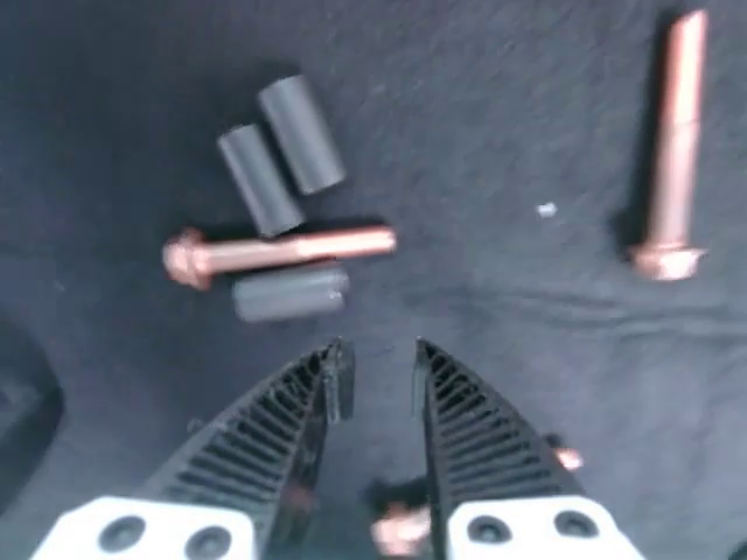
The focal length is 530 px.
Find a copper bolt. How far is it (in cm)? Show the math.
Position in the image: (665, 257)
Edges: (667, 279), (670, 31)
Size in pixels = √((670 - 667)² + (279 - 31)²) = 248 px
Actual size ≈ 7.6 cm
Depth = focal length · actual size / size in pixels = 530 · 7.6 / 248 = 16.2 cm
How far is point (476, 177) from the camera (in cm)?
17.2
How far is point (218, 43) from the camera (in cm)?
18.0
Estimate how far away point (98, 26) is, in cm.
18.5
